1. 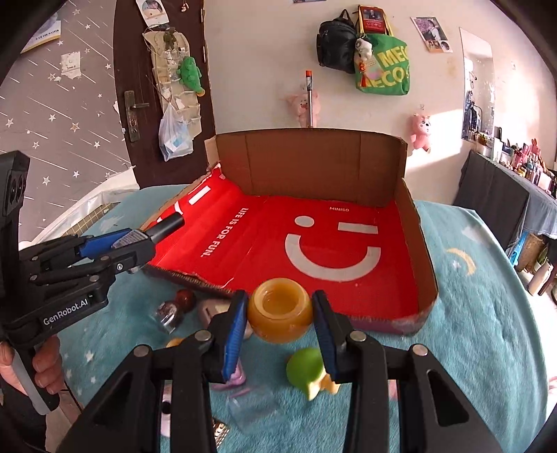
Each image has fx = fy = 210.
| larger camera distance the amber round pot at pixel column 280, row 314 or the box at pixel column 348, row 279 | the box |
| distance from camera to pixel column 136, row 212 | 45.6 cm |
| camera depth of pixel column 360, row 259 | 27.0 cm |
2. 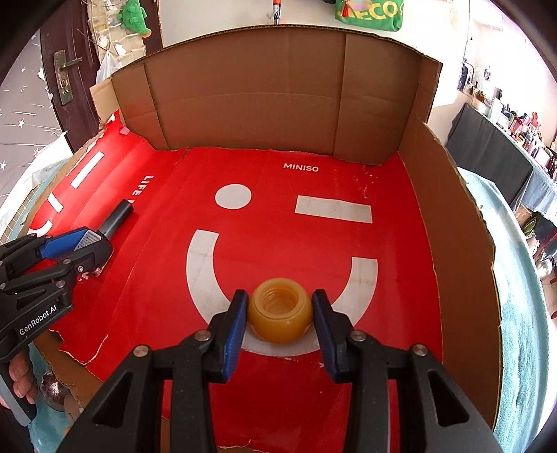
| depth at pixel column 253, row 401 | 9.3 cm |
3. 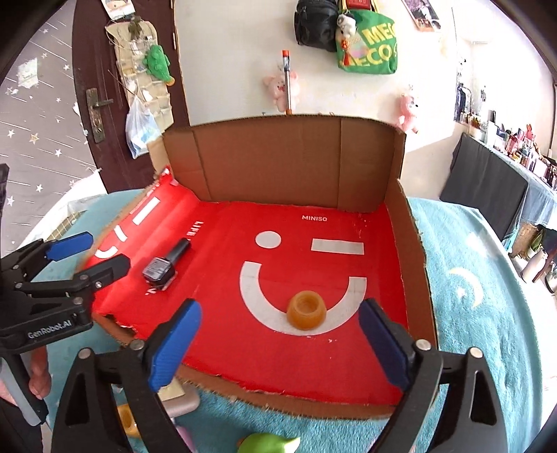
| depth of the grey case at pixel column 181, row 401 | 12.2 cm |
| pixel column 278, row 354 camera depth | 16.8 cm |
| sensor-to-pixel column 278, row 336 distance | 18.1 cm |
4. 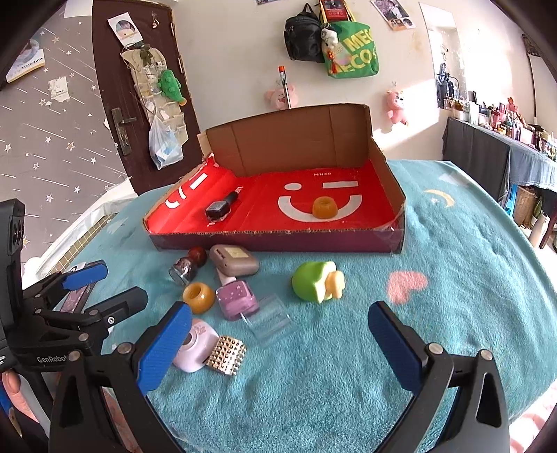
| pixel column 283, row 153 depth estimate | 43.1 cm |
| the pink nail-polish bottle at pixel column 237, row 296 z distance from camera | 19.8 cm |
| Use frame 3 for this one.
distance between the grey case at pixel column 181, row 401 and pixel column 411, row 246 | 23.3 cm |
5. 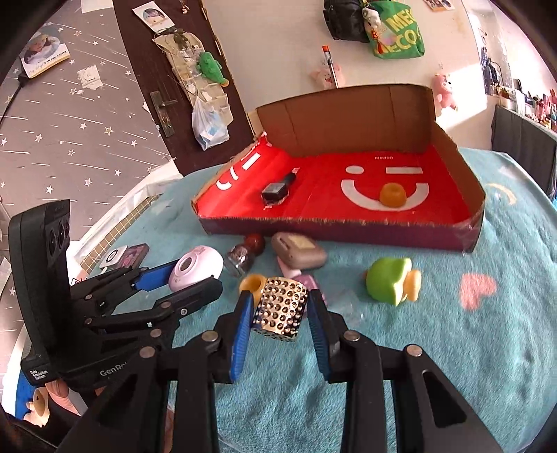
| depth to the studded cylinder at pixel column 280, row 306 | 10.7 cm |
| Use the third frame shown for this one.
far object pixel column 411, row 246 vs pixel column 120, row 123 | pixel column 120, row 123 |
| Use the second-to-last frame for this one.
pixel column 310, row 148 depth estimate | 41.0 cm |
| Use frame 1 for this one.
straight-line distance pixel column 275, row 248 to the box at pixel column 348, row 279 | 11.1 cm |
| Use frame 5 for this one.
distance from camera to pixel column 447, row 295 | 14.2 cm |
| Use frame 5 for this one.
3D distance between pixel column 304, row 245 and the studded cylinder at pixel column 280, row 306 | 11.2 cm |
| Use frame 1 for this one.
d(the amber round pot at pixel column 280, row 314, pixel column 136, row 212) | 52.3 cm |
